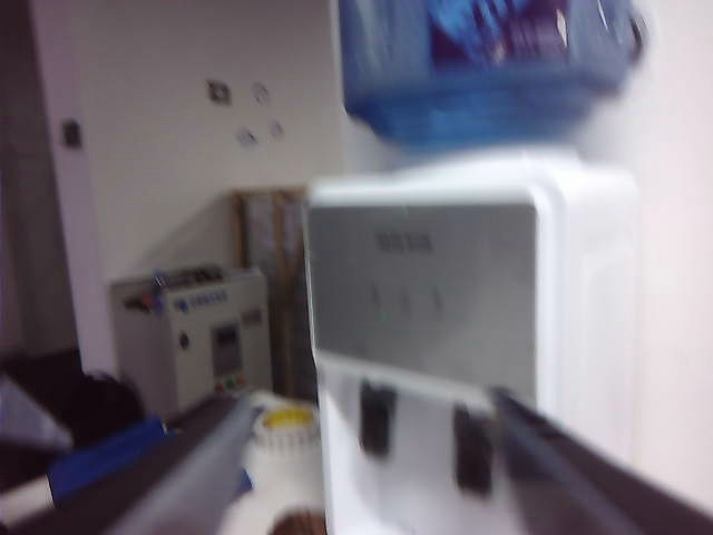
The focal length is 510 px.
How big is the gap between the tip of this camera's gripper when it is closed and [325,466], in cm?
47.6

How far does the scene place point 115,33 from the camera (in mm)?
2078

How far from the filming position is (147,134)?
7.093 feet

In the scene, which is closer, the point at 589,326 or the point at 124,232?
the point at 589,326

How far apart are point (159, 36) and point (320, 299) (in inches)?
87.16

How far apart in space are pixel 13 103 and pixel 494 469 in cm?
358.9

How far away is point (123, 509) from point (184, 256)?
2313 millimetres

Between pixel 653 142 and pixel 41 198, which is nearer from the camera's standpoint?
pixel 653 142

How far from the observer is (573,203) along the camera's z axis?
360 mm

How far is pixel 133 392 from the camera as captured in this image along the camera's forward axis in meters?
1.956

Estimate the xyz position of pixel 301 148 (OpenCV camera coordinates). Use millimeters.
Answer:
(-349, -670, 2880)

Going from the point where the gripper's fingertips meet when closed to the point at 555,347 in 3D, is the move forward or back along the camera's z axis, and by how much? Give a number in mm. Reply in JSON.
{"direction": "forward", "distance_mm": 272}

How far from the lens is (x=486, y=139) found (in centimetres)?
44.7

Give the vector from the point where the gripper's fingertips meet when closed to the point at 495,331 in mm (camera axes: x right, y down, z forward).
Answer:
(108, 11, 284)

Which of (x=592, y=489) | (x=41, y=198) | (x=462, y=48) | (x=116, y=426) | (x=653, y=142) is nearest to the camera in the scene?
(x=592, y=489)

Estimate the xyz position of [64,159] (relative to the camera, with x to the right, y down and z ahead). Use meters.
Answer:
(-1.180, -0.422, 2.013)

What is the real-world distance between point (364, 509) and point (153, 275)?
5.533ft

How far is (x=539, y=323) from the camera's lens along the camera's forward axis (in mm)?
361

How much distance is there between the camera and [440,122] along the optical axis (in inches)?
17.45

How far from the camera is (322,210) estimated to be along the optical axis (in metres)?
0.465

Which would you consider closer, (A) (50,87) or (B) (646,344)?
(B) (646,344)

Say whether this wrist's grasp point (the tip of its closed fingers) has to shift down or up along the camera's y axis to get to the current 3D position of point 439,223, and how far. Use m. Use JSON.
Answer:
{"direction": "up", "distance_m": 0.071}

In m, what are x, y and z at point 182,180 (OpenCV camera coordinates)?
(-0.806, -0.387, 2.268)

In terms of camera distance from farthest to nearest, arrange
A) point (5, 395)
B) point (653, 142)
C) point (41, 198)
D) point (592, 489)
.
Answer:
point (41, 198), point (653, 142), point (5, 395), point (592, 489)

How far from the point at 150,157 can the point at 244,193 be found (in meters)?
0.412

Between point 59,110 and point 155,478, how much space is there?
230.6 cm

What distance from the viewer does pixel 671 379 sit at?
553 mm
